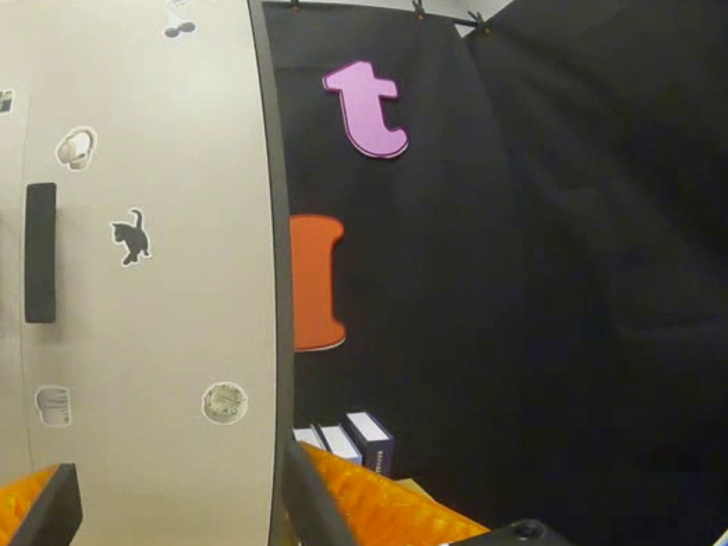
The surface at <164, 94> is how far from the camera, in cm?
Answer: 41.4cm
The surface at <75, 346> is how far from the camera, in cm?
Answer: 35.9cm
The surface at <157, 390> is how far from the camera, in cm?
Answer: 38.7cm
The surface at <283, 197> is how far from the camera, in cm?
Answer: 45.3cm
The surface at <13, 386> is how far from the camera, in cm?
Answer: 32.9cm
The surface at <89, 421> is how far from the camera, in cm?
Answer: 35.8cm
